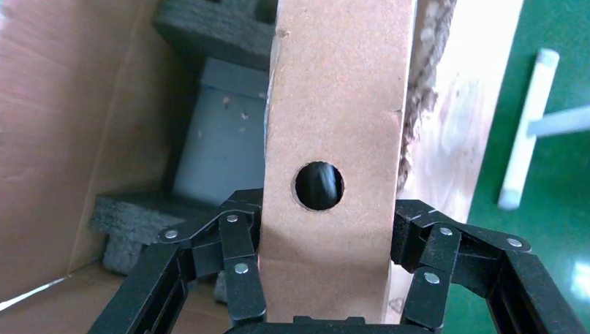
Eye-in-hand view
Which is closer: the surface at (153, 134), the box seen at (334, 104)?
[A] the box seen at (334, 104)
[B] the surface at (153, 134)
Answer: [A] the box seen at (334, 104)
